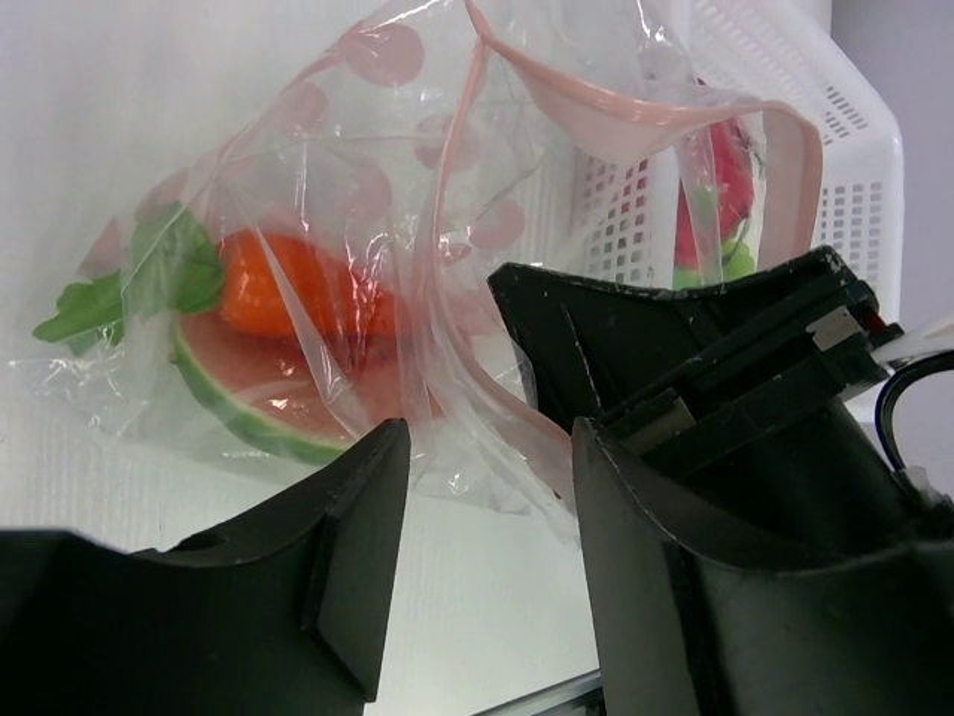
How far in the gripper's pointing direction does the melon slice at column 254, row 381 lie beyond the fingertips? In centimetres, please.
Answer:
7.0cm
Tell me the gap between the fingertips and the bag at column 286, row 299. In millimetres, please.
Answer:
125mm
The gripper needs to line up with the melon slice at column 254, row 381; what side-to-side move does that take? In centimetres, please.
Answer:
10.0cm left
